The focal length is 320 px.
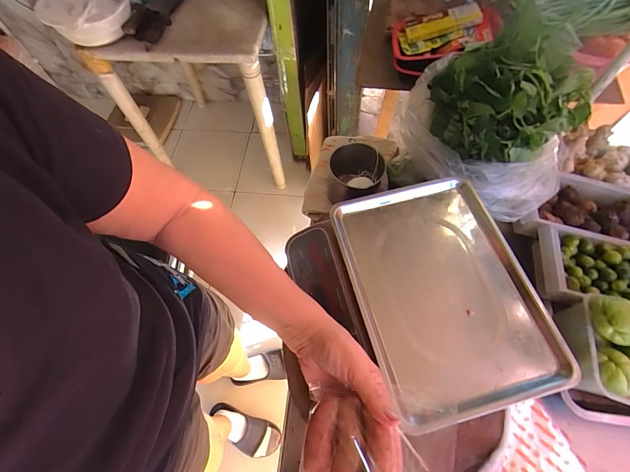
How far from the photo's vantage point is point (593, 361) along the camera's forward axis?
47.4 cm

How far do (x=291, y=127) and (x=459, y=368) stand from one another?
4.041ft

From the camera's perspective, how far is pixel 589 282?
21.59 inches

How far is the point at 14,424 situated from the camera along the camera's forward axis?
0.166 m

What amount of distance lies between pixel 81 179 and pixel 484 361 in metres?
0.472

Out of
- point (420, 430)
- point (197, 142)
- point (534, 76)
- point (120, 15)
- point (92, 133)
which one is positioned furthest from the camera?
point (197, 142)

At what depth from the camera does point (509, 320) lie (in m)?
0.434

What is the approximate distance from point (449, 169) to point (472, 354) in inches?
11.58

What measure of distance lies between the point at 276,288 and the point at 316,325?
0.194 ft

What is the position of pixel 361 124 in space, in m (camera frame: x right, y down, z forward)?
(0.260, -0.620, 1.779)

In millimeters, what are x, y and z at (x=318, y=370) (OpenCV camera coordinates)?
(4, 147, 348)

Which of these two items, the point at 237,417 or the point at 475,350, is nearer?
the point at 475,350

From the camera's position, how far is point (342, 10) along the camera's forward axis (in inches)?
37.75

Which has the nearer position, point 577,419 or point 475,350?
point 475,350

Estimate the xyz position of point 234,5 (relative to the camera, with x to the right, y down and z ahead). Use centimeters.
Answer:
(-27.1, -77.8, 108.2)

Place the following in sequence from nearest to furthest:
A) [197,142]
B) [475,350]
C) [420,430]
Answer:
1. [420,430]
2. [475,350]
3. [197,142]

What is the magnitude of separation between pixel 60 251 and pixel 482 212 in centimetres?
51.9

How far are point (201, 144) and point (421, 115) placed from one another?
149.8cm

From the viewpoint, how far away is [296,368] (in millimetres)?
491

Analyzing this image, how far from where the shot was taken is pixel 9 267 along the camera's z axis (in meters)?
0.167

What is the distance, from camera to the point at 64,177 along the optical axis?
209mm

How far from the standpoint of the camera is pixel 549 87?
510 mm
